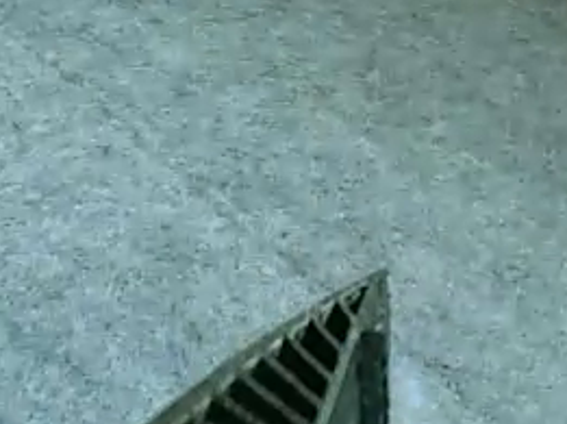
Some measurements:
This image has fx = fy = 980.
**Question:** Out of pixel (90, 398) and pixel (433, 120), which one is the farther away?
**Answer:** I'd go with pixel (433, 120).

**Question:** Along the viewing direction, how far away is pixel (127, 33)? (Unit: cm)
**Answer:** That's 31.8 centimetres.

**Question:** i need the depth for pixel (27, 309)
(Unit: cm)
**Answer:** The depth is 24.2 centimetres.

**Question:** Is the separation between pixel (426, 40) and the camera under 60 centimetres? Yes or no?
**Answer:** Yes.

